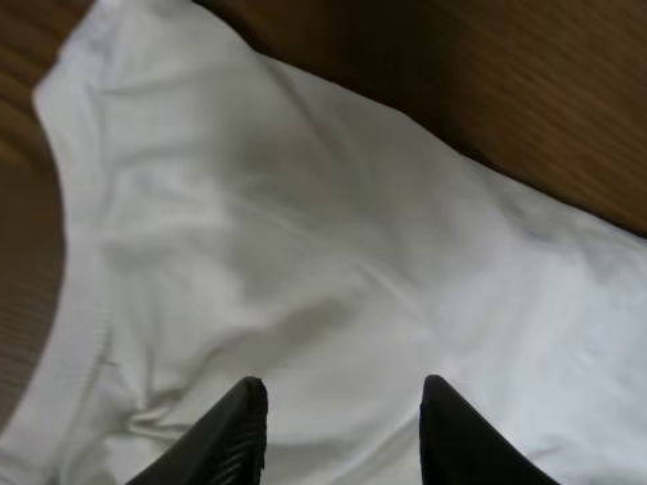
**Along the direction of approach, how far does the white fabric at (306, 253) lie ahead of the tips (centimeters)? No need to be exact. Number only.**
10

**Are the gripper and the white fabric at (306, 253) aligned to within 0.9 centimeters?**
no

